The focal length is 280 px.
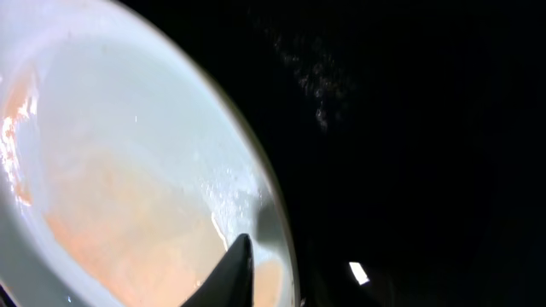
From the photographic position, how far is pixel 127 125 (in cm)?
11.7

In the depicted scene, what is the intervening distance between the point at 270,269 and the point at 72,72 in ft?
0.390

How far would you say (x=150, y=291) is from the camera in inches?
5.56

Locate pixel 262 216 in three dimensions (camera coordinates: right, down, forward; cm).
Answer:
(-0.3, 2.4, 10.3)

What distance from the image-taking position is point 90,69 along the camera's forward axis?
11.5cm

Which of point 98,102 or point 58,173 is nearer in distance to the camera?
point 98,102

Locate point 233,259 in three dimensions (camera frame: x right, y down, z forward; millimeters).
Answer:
(-10, 29, 76)

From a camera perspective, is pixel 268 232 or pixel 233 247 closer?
pixel 233 247

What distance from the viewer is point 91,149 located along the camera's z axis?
12.9cm

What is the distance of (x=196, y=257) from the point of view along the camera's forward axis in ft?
0.403

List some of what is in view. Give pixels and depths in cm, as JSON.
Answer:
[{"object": "plate", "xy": [128, 170], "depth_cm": 12.4}, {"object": "tray", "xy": [128, 145], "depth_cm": 12.0}]

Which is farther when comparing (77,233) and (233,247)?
(77,233)

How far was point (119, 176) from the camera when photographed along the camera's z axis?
0.127m

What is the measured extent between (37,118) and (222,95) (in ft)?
0.353

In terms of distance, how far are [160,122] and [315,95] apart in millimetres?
63

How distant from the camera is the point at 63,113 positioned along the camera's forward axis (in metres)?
0.129

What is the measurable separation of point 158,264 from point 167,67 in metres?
0.093

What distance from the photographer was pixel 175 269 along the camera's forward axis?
130mm
